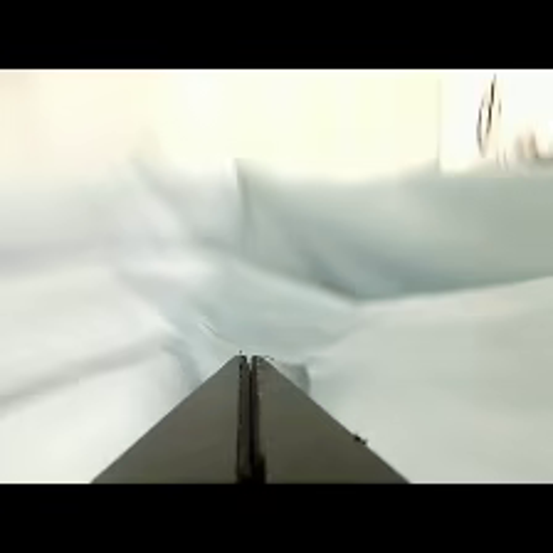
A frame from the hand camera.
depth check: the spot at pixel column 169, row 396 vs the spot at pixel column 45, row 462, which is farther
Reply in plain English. Of the spot at pixel column 169, row 396 and the spot at pixel column 45, row 462, the more remote from the camera is the spot at pixel column 169, row 396.
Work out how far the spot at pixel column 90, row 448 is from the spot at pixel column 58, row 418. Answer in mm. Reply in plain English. The spot at pixel column 90, row 448 and the spot at pixel column 58, row 418 sit about 26 mm from each other.
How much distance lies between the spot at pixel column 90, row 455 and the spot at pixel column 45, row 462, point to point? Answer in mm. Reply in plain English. The direct distance between the spot at pixel column 90, row 455 and the spot at pixel column 45, row 462 works out to 24 mm.
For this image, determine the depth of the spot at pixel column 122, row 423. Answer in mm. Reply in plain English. The spot at pixel column 122, row 423 appears at a camera distance of 300 mm.
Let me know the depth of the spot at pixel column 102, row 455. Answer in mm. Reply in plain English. From where the picture was taken, the spot at pixel column 102, row 455 is about 292 mm away.
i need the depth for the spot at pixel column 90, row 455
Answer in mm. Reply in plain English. The estimated depth of the spot at pixel column 90, row 455 from the camera is 286 mm.
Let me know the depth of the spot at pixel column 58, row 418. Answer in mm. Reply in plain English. In this image, the depth of the spot at pixel column 58, row 418 is roughly 270 mm.
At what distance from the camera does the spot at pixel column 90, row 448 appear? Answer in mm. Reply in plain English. The range from the camera to the spot at pixel column 90, row 448 is 286 mm.
